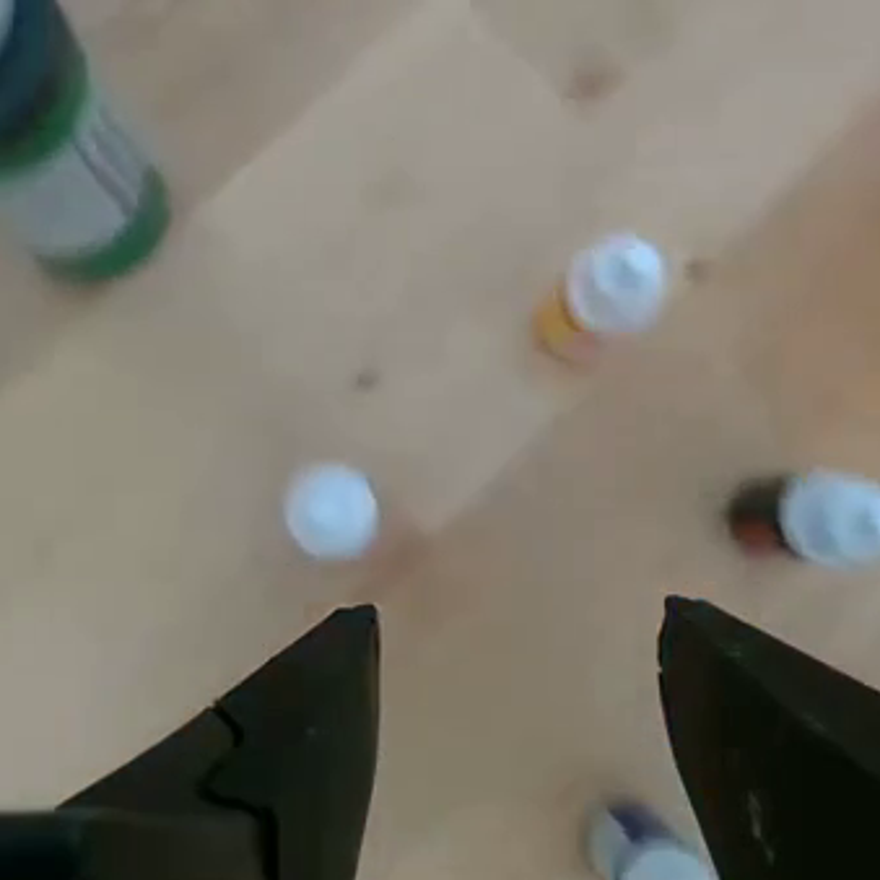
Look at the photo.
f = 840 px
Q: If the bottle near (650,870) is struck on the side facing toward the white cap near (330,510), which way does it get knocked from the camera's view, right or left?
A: Right
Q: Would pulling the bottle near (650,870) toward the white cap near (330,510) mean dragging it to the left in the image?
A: Yes
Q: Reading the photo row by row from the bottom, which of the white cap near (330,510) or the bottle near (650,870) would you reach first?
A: The bottle
